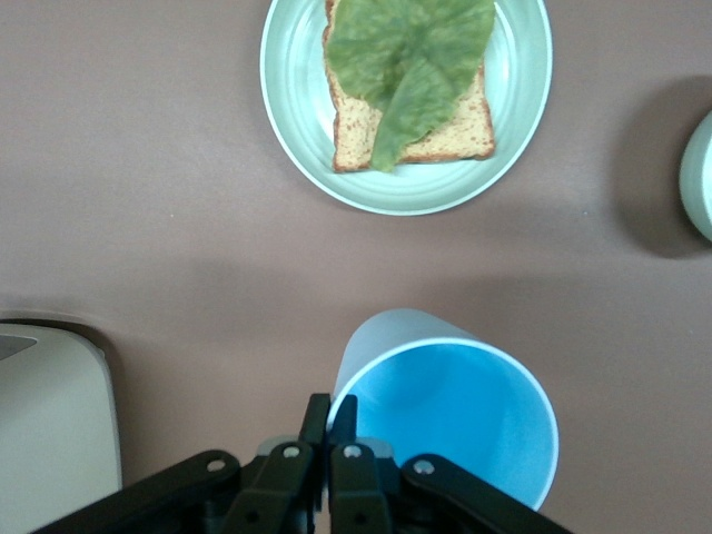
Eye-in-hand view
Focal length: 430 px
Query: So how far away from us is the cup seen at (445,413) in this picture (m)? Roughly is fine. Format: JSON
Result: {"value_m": 0.21}
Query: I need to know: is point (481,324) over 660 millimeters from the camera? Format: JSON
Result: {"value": false}
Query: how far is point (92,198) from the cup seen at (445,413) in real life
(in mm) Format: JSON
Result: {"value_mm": 310}
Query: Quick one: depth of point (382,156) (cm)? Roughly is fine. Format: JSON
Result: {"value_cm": 29}
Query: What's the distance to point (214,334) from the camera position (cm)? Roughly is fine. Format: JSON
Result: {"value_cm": 36}
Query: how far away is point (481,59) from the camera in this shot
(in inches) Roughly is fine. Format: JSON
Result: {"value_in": 11}
